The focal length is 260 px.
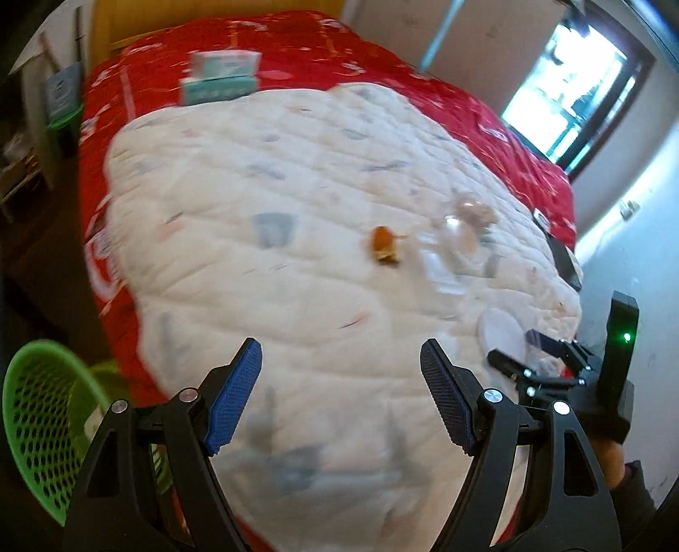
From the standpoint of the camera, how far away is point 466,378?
0.267 ft

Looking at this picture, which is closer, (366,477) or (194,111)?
(366,477)

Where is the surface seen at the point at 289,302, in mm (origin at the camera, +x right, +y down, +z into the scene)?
(-39, 21, 193)

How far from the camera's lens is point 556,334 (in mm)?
278

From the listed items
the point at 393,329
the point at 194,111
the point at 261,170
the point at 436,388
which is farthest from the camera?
the point at 194,111

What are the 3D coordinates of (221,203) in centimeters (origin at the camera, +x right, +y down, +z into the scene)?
(-11.3, -6.6, 22.2)

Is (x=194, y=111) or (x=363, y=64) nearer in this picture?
(x=194, y=111)

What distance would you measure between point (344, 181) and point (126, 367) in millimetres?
335

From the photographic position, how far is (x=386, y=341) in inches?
7.89

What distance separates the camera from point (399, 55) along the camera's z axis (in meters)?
1.507

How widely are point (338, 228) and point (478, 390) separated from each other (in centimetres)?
21.4

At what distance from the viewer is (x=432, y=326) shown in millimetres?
227

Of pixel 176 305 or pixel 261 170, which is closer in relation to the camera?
pixel 176 305

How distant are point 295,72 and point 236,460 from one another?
834 mm

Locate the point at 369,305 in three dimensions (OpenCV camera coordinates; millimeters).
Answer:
(23, 26, 215)

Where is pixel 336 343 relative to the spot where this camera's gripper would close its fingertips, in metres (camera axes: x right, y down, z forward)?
(-0.004, 0.015, 0.056)

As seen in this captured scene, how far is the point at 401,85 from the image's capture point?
86.9cm

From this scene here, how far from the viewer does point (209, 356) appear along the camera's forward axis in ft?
0.512

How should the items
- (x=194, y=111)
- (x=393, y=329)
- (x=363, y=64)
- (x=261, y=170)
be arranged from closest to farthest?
(x=393, y=329)
(x=261, y=170)
(x=194, y=111)
(x=363, y=64)

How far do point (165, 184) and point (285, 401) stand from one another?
24.1 centimetres

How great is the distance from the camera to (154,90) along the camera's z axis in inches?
13.94

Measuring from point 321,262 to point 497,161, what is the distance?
0.744 meters

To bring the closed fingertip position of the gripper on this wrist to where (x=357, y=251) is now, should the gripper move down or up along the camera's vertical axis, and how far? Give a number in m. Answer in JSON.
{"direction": "up", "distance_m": 0.057}

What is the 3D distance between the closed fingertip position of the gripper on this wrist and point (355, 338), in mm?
65

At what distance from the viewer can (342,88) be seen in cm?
53.1

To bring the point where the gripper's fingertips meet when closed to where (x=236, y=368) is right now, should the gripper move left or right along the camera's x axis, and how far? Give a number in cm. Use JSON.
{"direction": "left", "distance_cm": 3.9}

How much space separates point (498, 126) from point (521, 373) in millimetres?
1361
